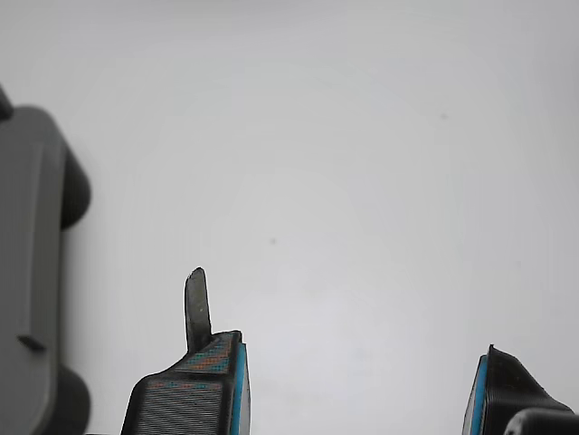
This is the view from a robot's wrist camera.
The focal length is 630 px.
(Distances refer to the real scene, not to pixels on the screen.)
From the point at (382, 161) to the point at (91, 348) it is 17.6 cm.
The z-distance from the camera to the point at (423, 36) is 36.1 cm.
The camera sees the point at (382, 161) at a depth of 32.3 cm.
The point at (536, 117) and the point at (250, 120) are 16.5 cm apart.
The direct distance between the point at (185, 176) and the point at (423, 36) works out to 16.8 cm.
The depth at the point at (250, 120) is 33.7 cm.
Between the point at (91, 348) and the point at (536, 117), the one that comes first in depth is the point at (91, 348).
The range from the camera to the point at (424, 41) is 35.9 cm.
